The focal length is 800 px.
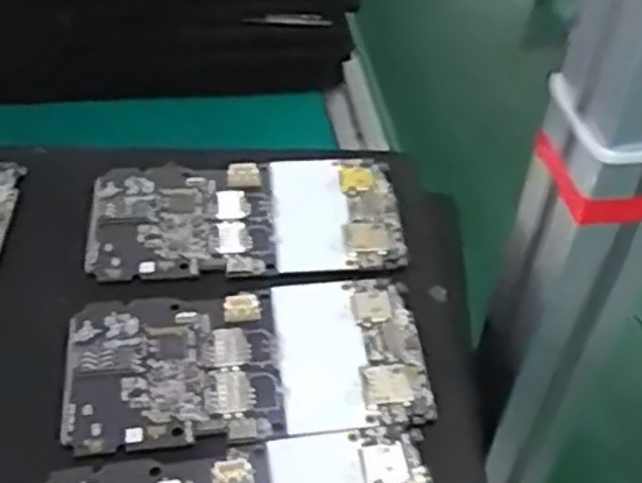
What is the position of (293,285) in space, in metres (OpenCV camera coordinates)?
(-0.011, 0.018, 0.326)

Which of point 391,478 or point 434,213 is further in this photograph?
point 434,213

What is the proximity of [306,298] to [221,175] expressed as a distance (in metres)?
0.077

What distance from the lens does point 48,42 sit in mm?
658

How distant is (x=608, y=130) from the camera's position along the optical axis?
0.236 metres

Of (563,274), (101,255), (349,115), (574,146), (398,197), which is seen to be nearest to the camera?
(574,146)

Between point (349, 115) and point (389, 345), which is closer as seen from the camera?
point (389, 345)

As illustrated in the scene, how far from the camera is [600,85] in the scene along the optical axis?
24.0 centimetres

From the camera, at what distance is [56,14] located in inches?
24.27

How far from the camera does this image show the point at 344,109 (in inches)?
28.30

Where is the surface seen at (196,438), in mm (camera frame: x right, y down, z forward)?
(-43, 68, 278)

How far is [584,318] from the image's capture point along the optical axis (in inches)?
11.76

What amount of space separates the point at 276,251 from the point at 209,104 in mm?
399

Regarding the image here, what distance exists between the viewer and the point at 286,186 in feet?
1.190

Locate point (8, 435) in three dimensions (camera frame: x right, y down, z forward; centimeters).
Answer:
(-10.6, 6.6, 27.3)

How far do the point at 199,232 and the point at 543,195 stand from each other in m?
0.143

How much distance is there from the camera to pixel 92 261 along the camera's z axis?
0.324m

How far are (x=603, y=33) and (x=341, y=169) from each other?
0.153 metres

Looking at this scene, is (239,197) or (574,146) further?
(239,197)

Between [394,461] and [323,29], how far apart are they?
46.0cm

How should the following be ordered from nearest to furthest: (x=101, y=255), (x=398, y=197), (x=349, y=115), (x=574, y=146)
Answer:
1. (x=574, y=146)
2. (x=101, y=255)
3. (x=398, y=197)
4. (x=349, y=115)

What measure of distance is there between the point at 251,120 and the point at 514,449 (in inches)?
17.51

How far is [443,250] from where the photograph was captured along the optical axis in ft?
1.158
